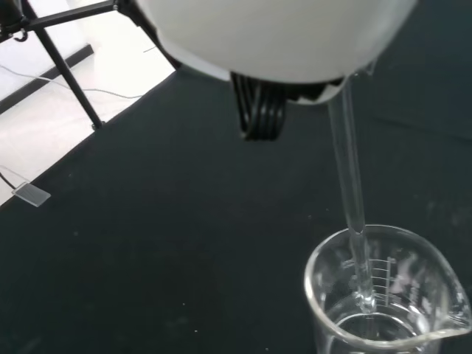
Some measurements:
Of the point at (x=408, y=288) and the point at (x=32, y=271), the point at (x=32, y=271) is lower.
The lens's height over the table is 29.0 centimetres.
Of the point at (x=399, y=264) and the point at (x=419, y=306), the point at (x=419, y=306) is lower.
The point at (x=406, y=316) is 3.1 centimetres above the table.
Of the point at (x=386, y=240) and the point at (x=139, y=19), the point at (x=139, y=19) is lower.
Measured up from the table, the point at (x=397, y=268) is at 7.3 centimetres.
